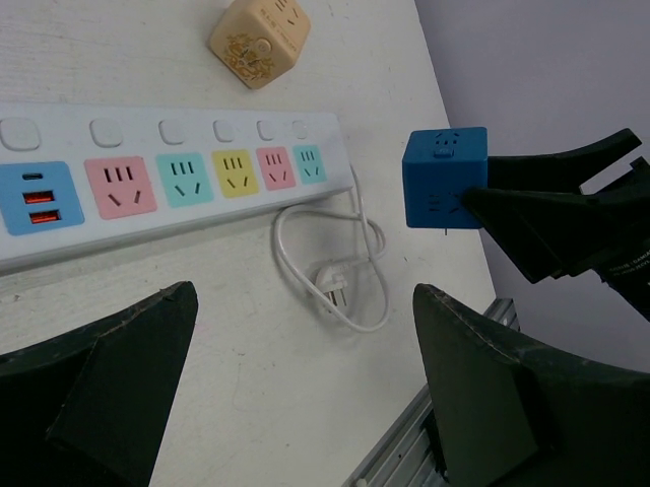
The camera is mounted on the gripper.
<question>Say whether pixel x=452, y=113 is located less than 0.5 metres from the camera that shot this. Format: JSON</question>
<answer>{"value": false}</answer>
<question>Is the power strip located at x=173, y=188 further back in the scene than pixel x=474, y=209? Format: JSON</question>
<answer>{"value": false}</answer>
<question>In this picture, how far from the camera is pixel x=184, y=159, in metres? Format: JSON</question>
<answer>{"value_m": 0.258}</answer>
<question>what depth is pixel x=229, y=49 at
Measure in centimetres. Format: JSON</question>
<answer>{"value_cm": 31.9}</answer>
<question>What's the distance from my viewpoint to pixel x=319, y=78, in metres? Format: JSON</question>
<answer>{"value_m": 0.433}</answer>
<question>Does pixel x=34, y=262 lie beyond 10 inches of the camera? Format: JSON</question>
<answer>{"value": false}</answer>
